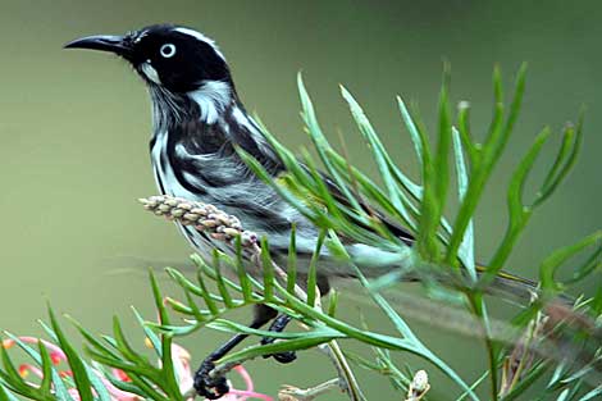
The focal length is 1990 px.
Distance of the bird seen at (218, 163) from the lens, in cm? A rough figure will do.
49 cm.
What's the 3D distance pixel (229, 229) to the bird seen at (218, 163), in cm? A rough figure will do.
22 cm.
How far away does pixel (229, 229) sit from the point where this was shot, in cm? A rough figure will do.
27 cm.
